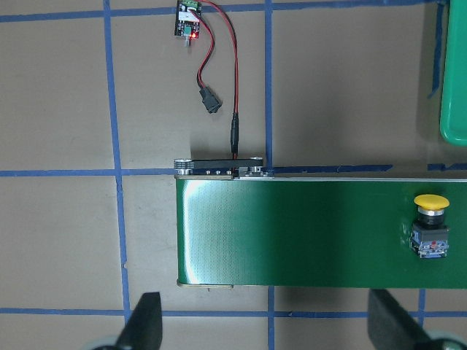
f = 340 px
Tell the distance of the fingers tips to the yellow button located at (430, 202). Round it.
approx. 36 cm
